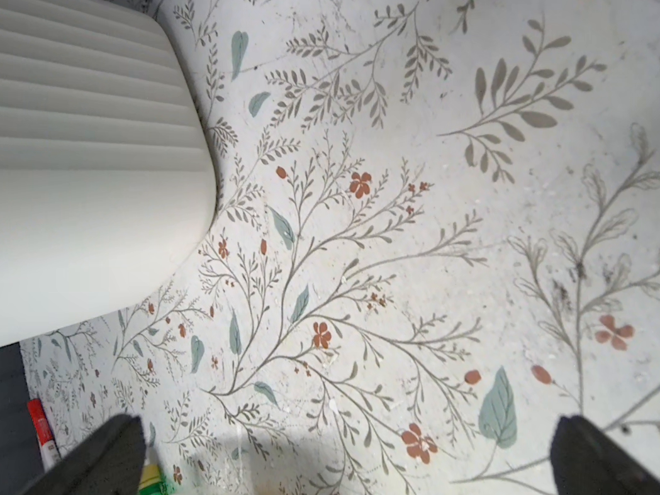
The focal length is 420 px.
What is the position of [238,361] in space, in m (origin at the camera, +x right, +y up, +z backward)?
(-0.065, -0.075, -0.320)

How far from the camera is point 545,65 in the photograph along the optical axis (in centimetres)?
15.3

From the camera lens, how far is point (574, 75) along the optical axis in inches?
5.80

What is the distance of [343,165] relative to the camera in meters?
0.229

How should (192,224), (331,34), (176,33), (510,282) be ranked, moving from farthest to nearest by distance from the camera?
(176,33)
(192,224)
(331,34)
(510,282)

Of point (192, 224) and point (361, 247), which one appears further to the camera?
point (192, 224)

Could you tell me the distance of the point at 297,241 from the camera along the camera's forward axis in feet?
0.858

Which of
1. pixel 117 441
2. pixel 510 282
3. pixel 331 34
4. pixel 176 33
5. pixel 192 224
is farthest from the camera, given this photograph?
pixel 176 33

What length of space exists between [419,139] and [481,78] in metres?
0.038

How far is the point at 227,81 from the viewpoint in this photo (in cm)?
29.0

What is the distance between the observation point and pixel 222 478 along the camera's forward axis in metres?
0.354

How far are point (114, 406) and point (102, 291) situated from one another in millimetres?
244

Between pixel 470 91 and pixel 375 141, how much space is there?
0.055 meters

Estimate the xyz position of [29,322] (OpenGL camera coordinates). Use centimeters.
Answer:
(-18.8, -4.2, -28.3)

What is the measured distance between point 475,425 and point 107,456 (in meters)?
0.158

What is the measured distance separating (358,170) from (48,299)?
7.97 inches

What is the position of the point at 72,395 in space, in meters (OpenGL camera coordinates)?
(-0.330, -0.174, -0.587)

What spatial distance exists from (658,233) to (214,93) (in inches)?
10.83

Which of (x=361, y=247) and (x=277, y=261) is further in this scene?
(x=277, y=261)

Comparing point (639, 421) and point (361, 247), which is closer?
point (639, 421)

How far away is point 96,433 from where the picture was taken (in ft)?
0.304

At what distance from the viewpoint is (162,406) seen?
1.351 ft

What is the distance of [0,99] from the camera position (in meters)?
0.219
